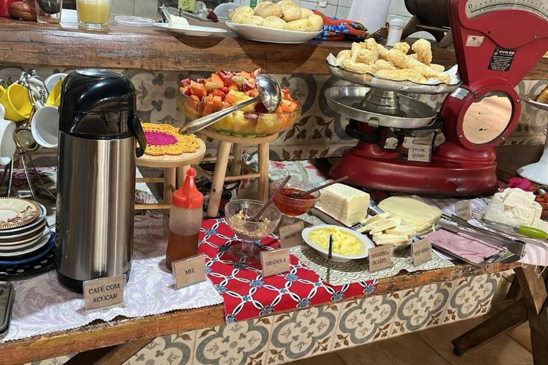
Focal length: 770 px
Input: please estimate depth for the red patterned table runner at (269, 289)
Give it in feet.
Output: 4.6 feet
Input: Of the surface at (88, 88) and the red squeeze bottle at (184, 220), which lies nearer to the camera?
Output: the surface at (88, 88)
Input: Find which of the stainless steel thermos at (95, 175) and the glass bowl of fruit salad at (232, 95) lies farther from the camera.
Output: the glass bowl of fruit salad
